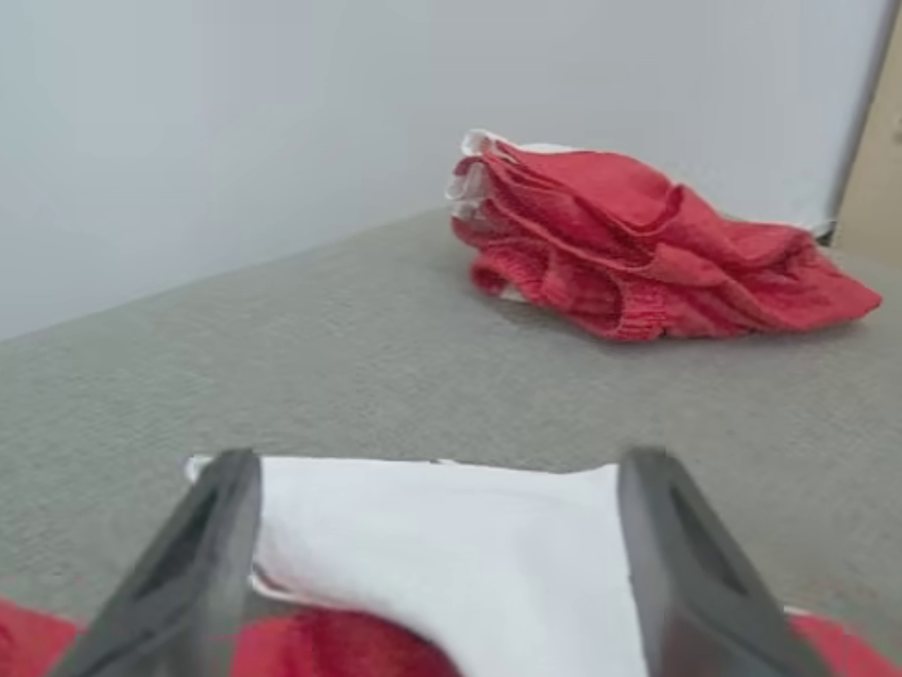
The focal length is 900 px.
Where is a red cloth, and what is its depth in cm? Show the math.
Pixel: (598, 235)
Edge pixels: (466, 190), (824, 327)
Apparent size = √((824 - 466)² + (327 - 190)²) = 383 px
Real size ≈ 16.6 cm
Distance = focal length × real size / apparent size = 900 × 16.6 / 383 = 39.0 cm
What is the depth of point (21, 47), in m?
0.459
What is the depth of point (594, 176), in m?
0.409
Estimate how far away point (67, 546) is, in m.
0.241
